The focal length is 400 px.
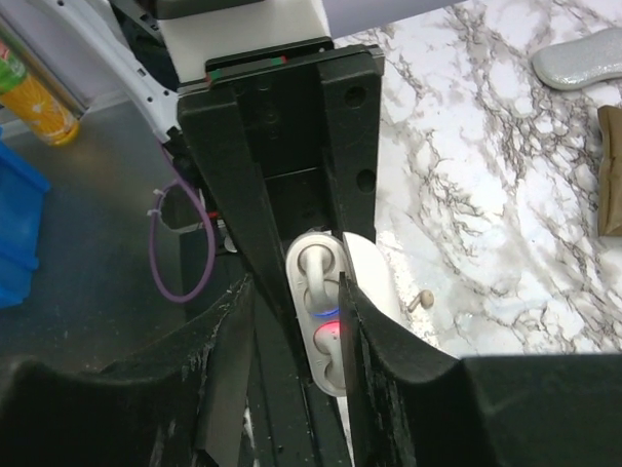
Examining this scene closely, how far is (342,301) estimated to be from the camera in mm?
129

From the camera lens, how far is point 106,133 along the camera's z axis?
676mm

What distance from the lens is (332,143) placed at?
0.488ft

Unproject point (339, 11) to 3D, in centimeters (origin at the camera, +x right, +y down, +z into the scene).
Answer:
(4.8, -37.9, 68.4)

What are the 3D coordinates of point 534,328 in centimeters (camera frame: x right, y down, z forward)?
(23.9, 10.2, 42.7)

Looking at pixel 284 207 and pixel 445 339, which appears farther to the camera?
pixel 445 339

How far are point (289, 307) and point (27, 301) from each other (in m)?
0.55

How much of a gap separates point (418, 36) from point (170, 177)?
0.46 metres

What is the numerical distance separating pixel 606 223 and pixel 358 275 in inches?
16.97

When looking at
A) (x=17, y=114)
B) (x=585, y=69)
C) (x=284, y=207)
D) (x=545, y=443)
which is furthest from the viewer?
(x=17, y=114)

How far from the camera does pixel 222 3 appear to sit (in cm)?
13.3

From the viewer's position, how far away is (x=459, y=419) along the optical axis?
3.7cm

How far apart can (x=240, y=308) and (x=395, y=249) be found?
15.67 inches

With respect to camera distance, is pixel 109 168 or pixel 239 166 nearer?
pixel 239 166

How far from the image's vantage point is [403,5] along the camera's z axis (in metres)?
0.70

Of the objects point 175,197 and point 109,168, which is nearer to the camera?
point 175,197

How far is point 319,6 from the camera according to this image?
0.14m

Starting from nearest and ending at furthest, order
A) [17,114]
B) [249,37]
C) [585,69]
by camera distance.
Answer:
[249,37]
[585,69]
[17,114]

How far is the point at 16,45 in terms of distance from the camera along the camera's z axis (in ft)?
1.93

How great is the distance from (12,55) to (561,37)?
81.0cm

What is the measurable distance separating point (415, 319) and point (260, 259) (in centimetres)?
33.5

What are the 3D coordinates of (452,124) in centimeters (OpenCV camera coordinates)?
(19.9, -15.4, 56.6)

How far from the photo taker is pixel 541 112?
0.55m
